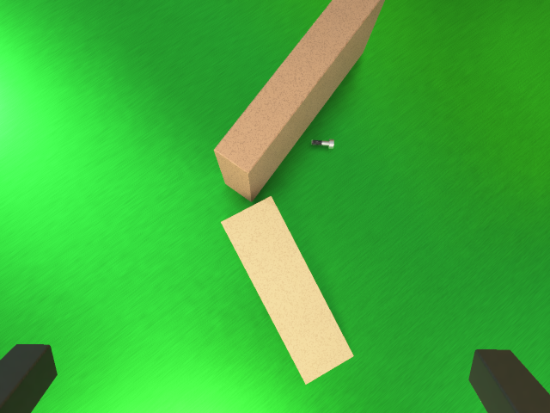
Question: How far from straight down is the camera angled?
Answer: around 12 deg

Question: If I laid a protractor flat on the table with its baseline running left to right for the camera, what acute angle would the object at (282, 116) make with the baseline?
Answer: around 55 deg

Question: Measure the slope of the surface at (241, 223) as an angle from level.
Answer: around 12 deg

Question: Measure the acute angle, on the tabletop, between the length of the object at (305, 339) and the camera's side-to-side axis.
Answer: around 62 deg

